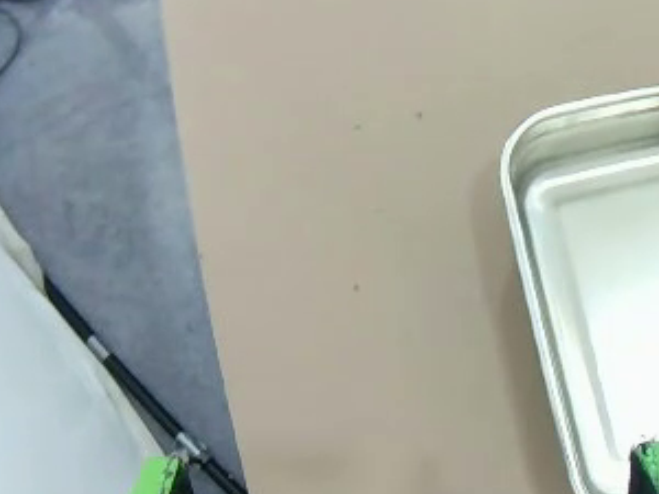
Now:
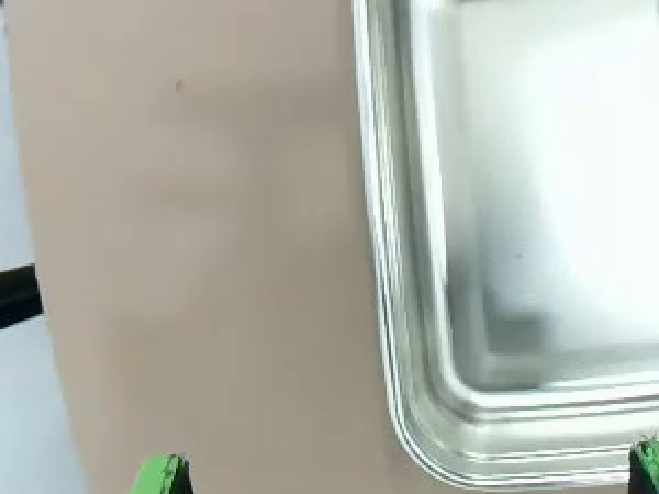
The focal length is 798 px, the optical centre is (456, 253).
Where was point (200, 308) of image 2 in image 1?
[386, 458]
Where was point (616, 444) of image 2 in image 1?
out of view
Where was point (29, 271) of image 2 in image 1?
out of view
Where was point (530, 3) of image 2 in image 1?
[607, 198]
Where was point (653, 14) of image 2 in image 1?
out of view
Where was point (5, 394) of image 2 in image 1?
out of view
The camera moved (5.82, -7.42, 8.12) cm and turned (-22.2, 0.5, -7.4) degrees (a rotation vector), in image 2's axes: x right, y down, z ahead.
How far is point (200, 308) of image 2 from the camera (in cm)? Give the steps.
Same point in image 1: (386, 458)
Lens distortion: too large to triangulate
Estimated depth ≈ 29.2 cm
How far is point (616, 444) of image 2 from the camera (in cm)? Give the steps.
Same point in image 1: out of view, so can't triangulate
Estimated depth ≈ 27.2 cm
